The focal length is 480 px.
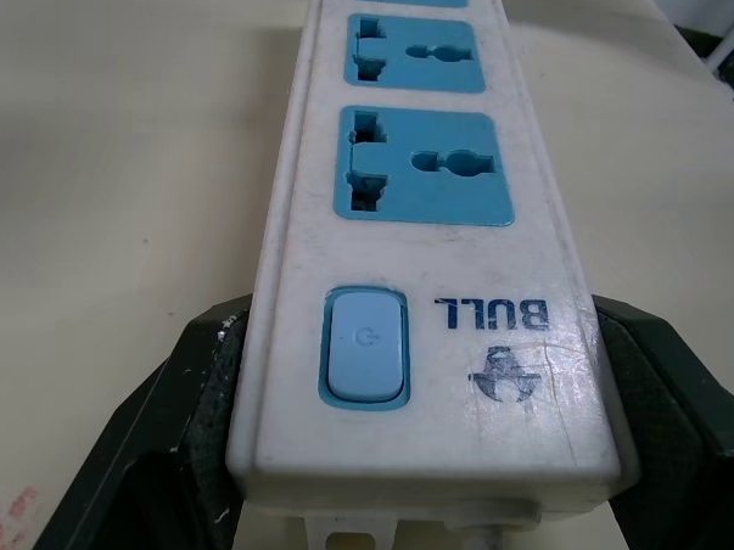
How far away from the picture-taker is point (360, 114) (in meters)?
0.104

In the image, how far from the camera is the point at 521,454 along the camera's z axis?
64 mm

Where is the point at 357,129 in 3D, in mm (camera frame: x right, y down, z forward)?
(-2, -32, 105)

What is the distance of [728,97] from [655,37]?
0.049m

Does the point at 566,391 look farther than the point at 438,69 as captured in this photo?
No

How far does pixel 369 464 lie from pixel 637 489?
1.50 inches

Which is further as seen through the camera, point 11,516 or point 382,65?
point 382,65

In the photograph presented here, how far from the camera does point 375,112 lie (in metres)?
0.104

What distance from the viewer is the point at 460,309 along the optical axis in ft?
0.248

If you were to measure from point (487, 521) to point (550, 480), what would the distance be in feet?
0.050

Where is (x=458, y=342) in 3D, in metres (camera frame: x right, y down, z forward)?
(0.014, 0.010, 0.073)

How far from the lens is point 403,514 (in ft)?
0.242

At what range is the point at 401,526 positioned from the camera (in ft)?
0.300

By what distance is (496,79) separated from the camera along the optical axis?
0.114m

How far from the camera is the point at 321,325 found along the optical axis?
0.073 m

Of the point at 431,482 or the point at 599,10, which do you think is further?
the point at 599,10

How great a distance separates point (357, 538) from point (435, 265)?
4.8 centimetres

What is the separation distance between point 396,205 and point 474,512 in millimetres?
52

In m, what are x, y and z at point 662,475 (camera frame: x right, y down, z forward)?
(0.038, 0.026, 0.062)

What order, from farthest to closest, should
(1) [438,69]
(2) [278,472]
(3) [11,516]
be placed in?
(1) [438,69] → (3) [11,516] → (2) [278,472]

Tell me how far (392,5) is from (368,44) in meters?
0.023

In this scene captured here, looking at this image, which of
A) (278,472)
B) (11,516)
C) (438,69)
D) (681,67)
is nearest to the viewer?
(278,472)

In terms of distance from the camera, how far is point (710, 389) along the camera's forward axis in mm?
62
